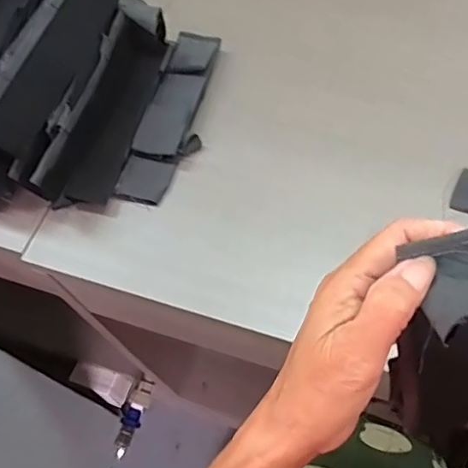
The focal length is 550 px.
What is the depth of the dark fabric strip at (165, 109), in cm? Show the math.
Opposite edges: (209, 36), (142, 204)
True size: about 17.5 cm
Apparent size = sqrt((209 - 142)^2 + (204 - 36)^2) = 181 px
Distance from the camera = focal length * true size / apparent size = 550 * 17.5 / 181 = 53.2 cm
